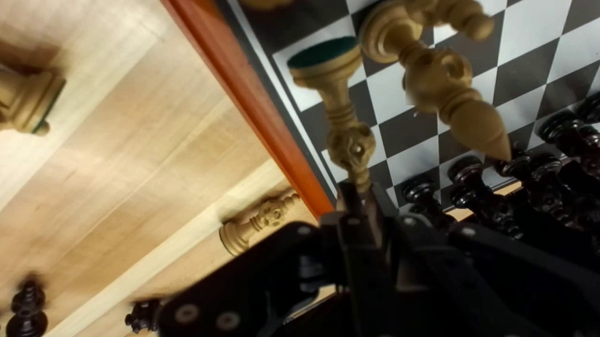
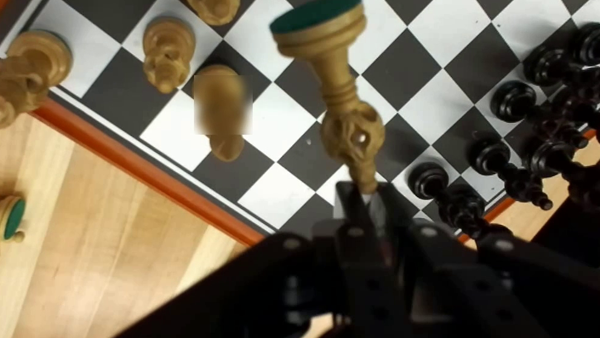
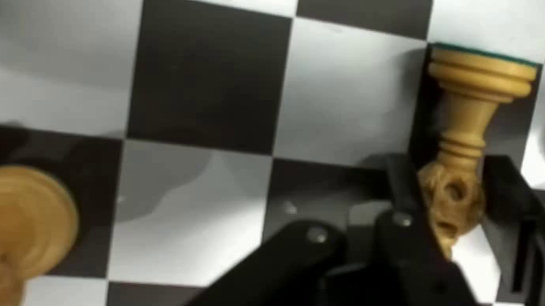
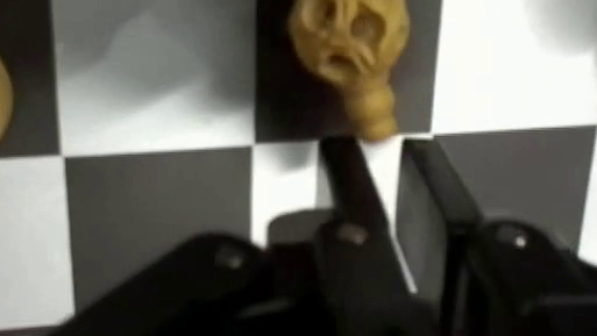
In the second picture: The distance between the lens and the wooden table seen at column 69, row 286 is 34 centimeters.
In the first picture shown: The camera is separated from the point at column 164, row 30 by 16 centimeters.
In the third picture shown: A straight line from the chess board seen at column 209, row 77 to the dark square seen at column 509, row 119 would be 9 centimeters long.
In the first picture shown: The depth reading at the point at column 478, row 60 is 20 centimeters.
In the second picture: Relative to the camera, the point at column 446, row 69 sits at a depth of 29 centimeters.
